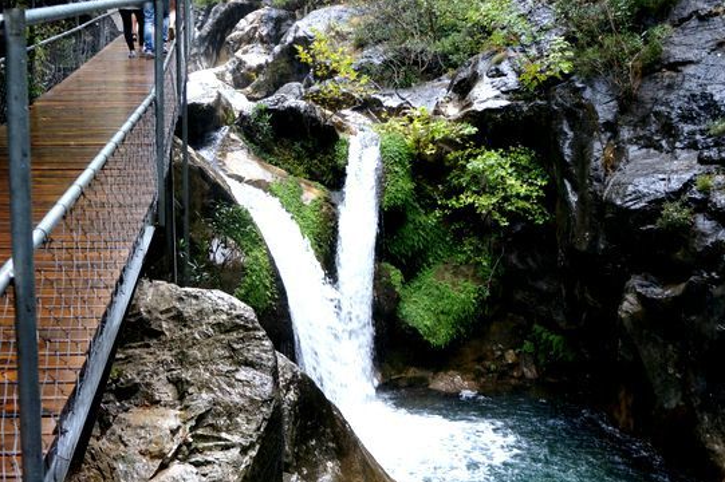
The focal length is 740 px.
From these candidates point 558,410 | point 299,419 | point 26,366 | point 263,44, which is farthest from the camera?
point 263,44

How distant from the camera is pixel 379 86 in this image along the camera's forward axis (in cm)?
1571

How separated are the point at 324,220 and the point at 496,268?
2821 millimetres

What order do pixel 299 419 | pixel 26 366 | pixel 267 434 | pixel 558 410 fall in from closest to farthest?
1. pixel 26 366
2. pixel 267 434
3. pixel 299 419
4. pixel 558 410

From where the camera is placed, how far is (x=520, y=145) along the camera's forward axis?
11.9m

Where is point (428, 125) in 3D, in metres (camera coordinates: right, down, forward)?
(1.09, -1.93, 12.39)

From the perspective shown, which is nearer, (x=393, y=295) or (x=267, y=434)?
(x=267, y=434)

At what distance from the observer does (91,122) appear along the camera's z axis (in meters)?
6.48

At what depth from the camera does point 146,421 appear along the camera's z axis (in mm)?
4159

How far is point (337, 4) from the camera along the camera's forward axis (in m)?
22.5

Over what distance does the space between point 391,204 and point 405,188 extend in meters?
0.40

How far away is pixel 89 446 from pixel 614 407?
838cm

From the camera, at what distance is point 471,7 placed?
15.0 metres

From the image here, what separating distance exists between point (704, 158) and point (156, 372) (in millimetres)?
7556

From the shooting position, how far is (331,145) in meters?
12.5

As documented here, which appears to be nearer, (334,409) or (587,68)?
(334,409)

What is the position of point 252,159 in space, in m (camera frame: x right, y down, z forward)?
(-1.79, -1.32, 11.97)

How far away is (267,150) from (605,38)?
559 cm

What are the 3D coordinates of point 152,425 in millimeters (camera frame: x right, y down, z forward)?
(-1183, 1035, 4127)

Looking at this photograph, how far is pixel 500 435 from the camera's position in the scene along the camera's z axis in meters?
9.90

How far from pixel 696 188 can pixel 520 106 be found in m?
3.29

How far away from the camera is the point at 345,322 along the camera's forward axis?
11126mm

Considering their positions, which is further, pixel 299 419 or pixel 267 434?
pixel 299 419
